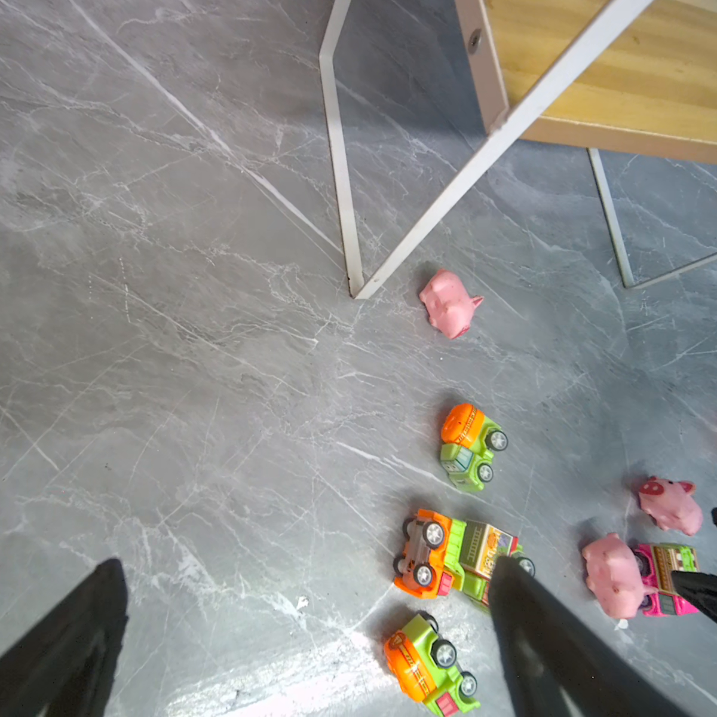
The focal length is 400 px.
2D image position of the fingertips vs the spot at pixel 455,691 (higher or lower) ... higher
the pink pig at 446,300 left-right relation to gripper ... right
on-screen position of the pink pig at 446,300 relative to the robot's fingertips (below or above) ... above
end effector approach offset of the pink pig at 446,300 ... 21cm
